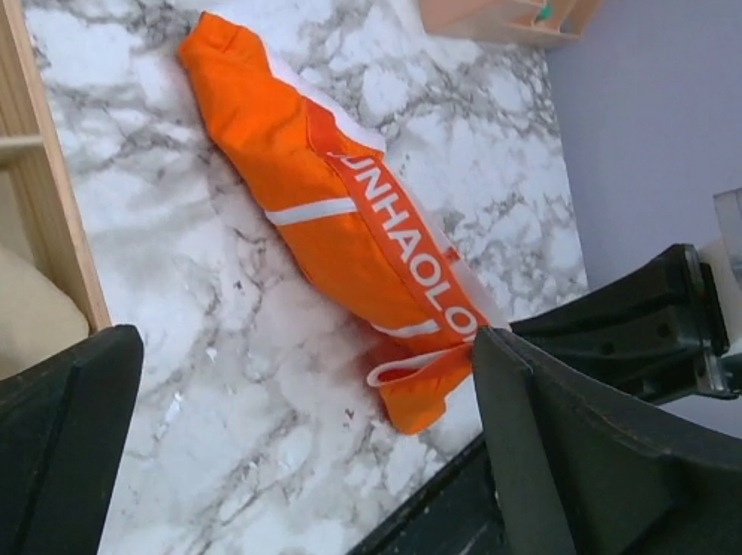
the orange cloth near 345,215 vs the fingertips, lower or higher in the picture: Higher
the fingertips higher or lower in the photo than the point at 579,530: Higher
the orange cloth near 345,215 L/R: Right
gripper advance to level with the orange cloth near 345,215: 17.0 cm
